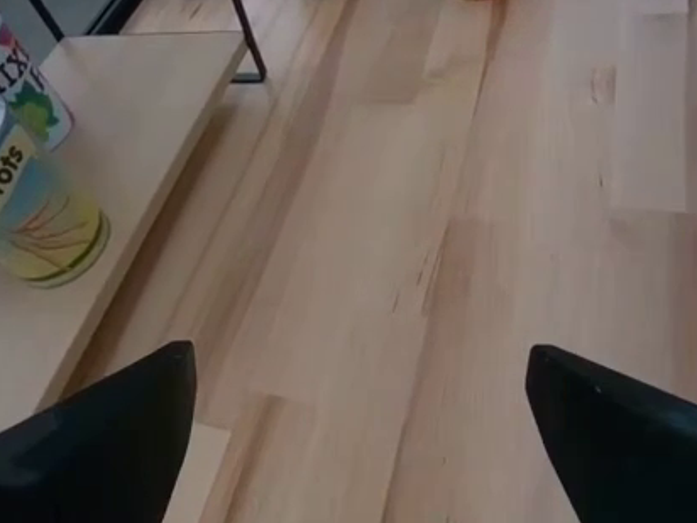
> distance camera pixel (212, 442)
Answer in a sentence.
The camera is separated from pixel (212, 442) by 30.3 cm.
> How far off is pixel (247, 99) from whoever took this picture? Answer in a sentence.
From the viewpoint of this photo, pixel (247, 99) is 46.9 cm away.
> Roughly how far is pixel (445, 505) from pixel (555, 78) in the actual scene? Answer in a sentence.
Pixel (445, 505) and pixel (555, 78) sit about 31.0 cm from each other.
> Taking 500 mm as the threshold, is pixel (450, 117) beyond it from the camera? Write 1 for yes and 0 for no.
0
